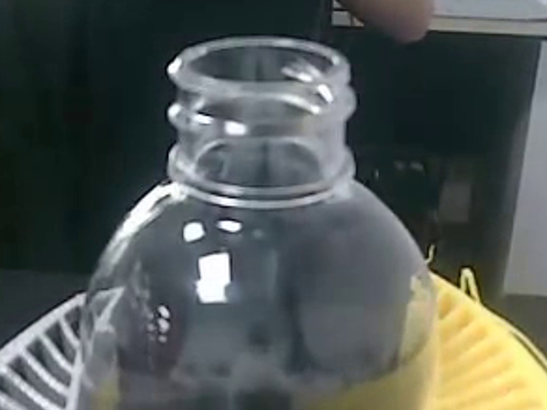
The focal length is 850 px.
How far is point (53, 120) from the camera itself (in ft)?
2.059

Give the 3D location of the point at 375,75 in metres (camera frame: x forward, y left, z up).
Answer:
(1.692, -0.204, 0.259)

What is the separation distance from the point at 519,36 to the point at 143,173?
117.4 centimetres

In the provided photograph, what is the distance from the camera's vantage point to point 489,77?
67.20 inches

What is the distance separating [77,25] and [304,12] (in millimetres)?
163

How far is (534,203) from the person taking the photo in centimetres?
185.5

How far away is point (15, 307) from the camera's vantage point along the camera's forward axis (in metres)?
0.425

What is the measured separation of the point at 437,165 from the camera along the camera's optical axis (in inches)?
69.44

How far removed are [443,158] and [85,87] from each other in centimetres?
126.5

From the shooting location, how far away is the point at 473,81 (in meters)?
1.710

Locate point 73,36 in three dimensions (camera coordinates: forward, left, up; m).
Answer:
(0.598, 0.142, 0.120)

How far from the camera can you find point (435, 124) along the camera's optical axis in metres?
1.750

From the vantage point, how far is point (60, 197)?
65.7 centimetres

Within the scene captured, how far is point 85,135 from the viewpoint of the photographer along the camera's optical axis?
2.095 feet

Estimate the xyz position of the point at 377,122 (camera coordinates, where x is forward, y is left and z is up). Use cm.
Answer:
(173.9, -21.3, 16.9)
